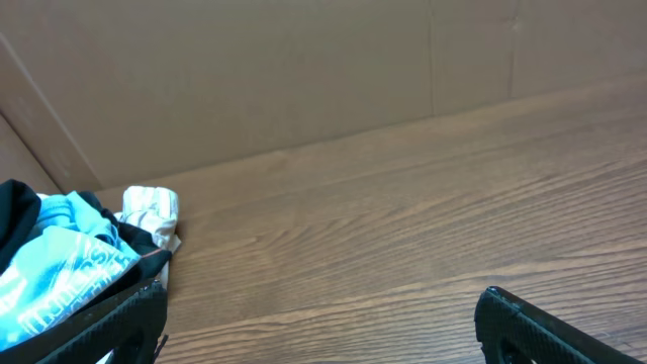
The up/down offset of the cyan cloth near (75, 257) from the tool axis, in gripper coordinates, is 3.6 in down.
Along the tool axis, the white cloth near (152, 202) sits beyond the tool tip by 10.9 in.
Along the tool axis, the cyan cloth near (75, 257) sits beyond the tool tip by 5.1 in.
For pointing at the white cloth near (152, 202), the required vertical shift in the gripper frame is down.
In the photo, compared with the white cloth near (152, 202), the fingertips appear lower.
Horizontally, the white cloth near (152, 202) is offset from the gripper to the left.
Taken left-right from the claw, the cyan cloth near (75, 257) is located 7.6 in to the left.
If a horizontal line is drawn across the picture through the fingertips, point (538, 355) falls below it.
